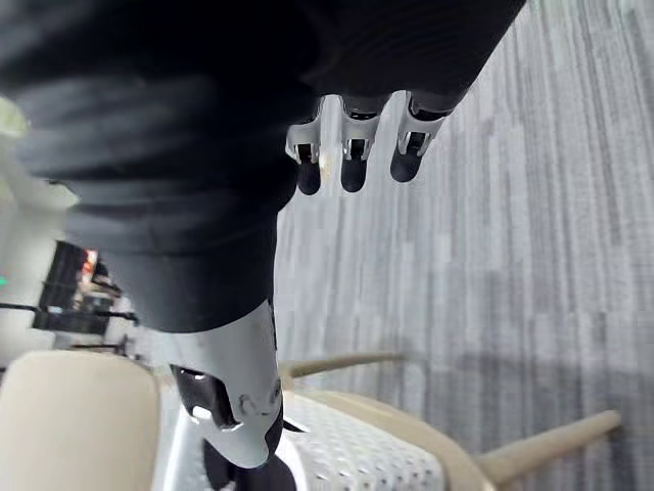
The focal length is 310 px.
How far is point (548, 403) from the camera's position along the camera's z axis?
50.3 centimetres

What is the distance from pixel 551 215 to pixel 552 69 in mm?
318

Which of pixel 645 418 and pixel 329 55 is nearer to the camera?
pixel 329 55

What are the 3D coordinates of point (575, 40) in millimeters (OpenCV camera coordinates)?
(512, -434, 599)

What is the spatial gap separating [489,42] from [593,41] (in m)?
0.796

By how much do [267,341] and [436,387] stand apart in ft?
2.265

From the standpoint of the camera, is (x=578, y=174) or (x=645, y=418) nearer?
(x=645, y=418)

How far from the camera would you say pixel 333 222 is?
1071 millimetres

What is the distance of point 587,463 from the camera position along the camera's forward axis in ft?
1.465

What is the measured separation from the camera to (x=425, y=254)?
760 millimetres

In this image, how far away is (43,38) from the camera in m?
0.034

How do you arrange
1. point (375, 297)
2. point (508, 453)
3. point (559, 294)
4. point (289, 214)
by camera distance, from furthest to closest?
1. point (289, 214)
2. point (375, 297)
3. point (559, 294)
4. point (508, 453)

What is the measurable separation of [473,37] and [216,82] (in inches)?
2.18

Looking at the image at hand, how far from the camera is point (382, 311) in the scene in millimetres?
821

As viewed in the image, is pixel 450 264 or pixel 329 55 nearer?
pixel 329 55

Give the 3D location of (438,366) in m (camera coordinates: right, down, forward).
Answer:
(0.259, 0.234, 0.664)

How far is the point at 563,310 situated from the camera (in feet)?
1.702

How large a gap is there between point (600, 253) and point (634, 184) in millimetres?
120

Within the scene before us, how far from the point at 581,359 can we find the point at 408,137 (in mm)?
549

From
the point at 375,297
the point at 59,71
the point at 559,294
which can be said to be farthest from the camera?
the point at 375,297

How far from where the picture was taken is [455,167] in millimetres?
751

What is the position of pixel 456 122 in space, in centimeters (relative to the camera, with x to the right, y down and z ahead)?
(34.8, -34.4, 77.9)

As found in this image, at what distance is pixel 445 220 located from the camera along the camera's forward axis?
0.738 metres
